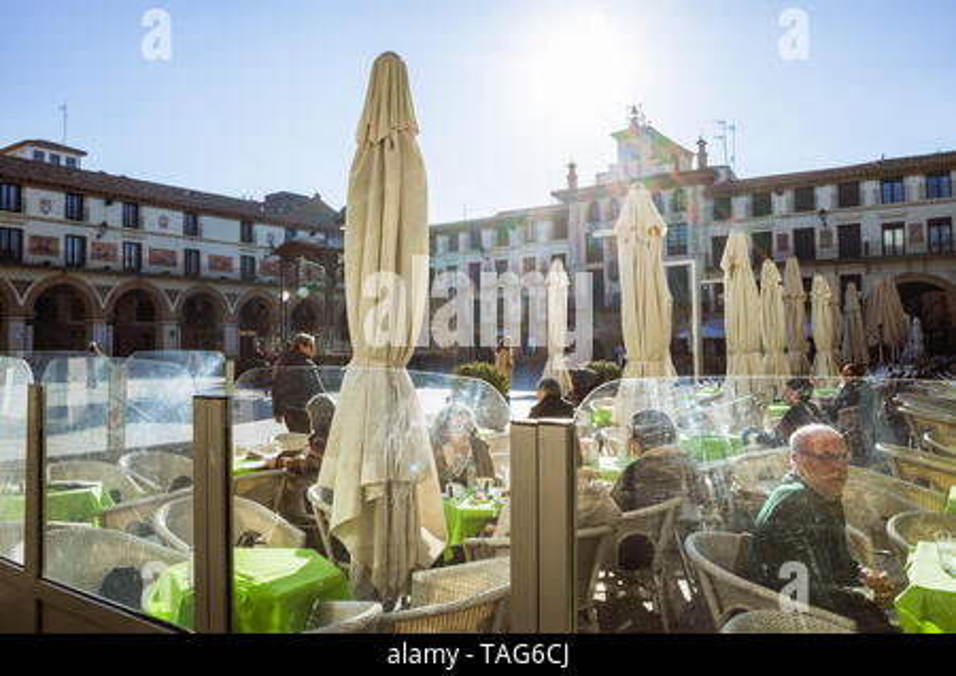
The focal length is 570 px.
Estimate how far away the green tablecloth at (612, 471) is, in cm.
452.1
